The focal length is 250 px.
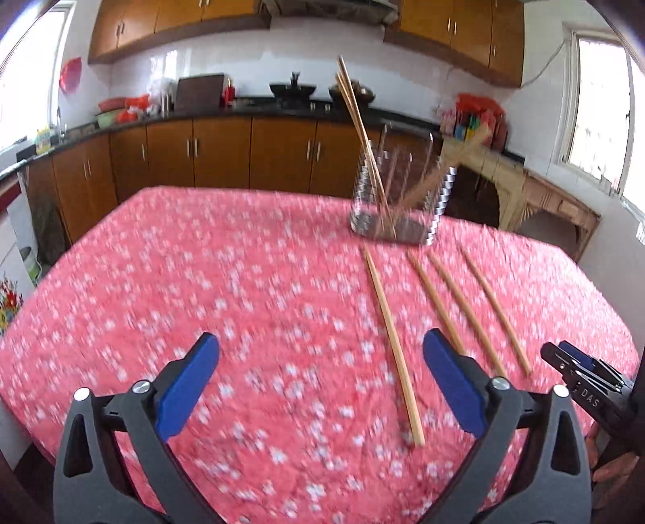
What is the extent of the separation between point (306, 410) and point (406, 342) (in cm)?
11.3

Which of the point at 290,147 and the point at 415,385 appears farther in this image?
the point at 290,147

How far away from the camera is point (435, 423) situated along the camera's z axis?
14.8cm

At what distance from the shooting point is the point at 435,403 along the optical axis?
0.162 metres

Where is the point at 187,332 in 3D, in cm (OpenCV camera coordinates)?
(-11.7, 6.1, 18.8)

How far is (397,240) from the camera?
360 millimetres

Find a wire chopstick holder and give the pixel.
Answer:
(397, 198)

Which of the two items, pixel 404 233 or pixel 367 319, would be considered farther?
pixel 404 233

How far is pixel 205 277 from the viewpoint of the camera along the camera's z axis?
0.249 metres

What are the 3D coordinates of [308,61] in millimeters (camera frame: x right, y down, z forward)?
(-96, -1496, 1410)

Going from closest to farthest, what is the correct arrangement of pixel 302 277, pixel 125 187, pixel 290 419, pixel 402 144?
pixel 290 419 < pixel 302 277 < pixel 402 144 < pixel 125 187

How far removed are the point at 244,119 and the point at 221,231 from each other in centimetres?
119.1

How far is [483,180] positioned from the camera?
137.7 cm

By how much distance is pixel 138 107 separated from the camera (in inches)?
51.98

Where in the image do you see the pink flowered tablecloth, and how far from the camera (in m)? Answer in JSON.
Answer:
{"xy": [201, 282], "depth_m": 0.242}

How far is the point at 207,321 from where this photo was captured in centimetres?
20.3

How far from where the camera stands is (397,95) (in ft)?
5.161

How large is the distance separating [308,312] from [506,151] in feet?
7.057

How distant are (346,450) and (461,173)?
1.657 metres
